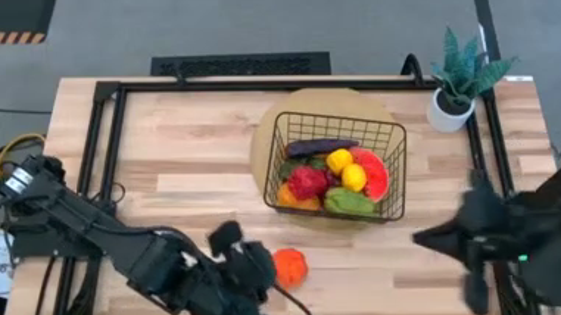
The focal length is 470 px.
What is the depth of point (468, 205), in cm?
52.6
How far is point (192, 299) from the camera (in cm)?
57.6
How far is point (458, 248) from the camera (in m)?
0.569
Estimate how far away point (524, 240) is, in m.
0.521
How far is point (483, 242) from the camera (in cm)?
50.5
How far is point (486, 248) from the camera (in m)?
0.513
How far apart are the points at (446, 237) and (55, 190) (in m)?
0.501
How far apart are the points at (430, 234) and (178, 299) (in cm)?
32.9
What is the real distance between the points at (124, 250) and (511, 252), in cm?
45.5
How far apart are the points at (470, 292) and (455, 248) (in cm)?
6.0
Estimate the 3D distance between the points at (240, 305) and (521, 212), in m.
0.348
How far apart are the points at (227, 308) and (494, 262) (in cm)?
32.7
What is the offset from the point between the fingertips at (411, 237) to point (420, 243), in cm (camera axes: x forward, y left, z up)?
-1.0, -0.9, -0.6
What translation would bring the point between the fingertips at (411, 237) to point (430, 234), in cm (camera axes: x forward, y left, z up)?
-1.7, -2.1, 0.7
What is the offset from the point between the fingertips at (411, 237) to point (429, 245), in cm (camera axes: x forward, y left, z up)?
-2.2, -1.7, -0.6
